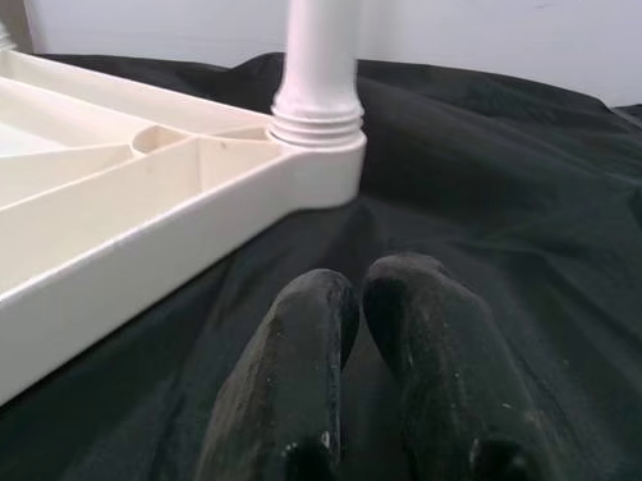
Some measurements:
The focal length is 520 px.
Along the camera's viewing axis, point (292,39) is 20.8 cm out.
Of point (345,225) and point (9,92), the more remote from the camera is point (9,92).
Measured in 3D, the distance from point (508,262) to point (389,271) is 12.9 cm.
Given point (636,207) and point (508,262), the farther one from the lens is point (636,207).
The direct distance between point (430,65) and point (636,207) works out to 22.0 cm.
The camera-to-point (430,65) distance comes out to 41.0 cm.
